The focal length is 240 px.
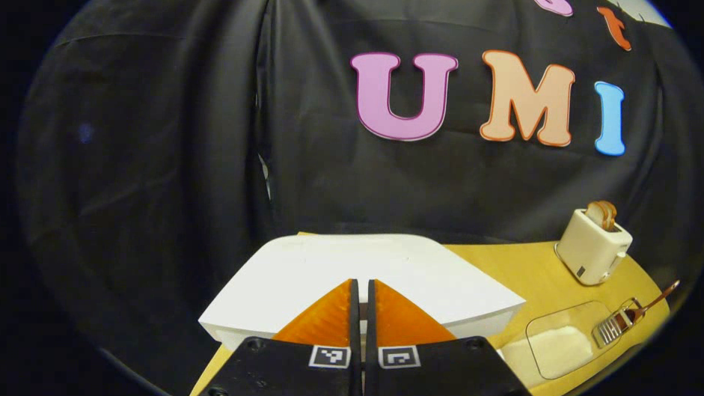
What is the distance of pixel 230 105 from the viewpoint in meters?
0.520

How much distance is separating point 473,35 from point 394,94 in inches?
12.26

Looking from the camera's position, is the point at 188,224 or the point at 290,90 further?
the point at 290,90

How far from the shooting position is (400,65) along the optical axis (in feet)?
1.800

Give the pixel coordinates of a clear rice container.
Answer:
(561, 346)

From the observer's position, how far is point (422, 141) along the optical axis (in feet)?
1.994

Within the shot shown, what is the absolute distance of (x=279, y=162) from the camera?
2.149 ft

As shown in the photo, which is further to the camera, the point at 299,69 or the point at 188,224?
the point at 299,69

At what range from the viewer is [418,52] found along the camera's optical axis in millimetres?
512

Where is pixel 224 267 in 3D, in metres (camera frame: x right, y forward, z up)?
(-0.381, 0.619, -0.244)

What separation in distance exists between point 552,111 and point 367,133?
21.94 inches

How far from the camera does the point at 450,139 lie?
1.904 feet

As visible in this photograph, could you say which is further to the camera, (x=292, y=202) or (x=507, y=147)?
(x=292, y=202)

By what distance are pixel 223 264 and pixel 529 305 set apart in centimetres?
78.7

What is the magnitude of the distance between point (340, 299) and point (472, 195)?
23.92 inches

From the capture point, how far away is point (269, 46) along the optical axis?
53.6 cm

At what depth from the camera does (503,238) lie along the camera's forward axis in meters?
0.630

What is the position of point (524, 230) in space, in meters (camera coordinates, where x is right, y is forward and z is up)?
(0.533, 0.598, -0.130)
